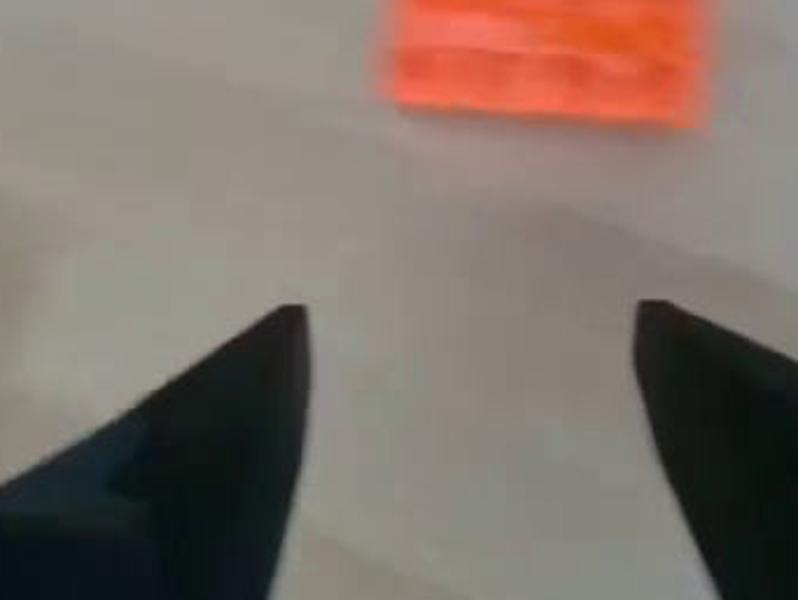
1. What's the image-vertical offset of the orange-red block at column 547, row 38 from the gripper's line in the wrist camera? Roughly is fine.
Nudge it 3 cm up.
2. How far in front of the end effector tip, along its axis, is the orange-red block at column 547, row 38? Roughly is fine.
Around 6 cm to go.
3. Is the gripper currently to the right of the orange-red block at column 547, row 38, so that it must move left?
No.
